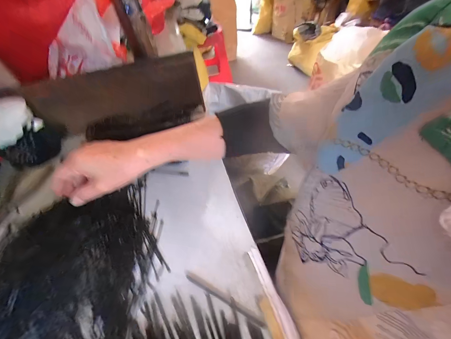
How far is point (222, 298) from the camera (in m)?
0.227
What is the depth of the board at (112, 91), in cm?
45.0
